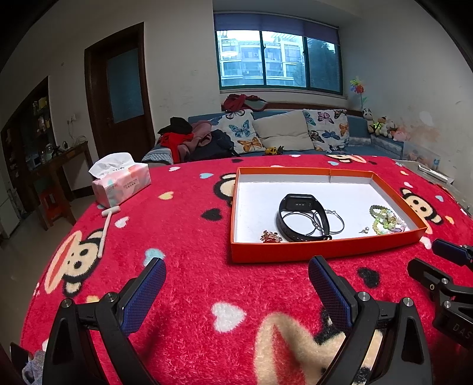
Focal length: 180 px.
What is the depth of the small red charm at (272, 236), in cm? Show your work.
True size ≈ 2.5 cm
Opposite edges: (260, 236), (280, 236)
Apparent size = 280 - 260 = 20 px
Distance = focal length · true size / apparent size = 180 · 2.5 / 20 = 22.5 cm
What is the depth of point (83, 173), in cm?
184.0
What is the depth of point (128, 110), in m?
1.80
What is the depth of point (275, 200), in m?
0.28
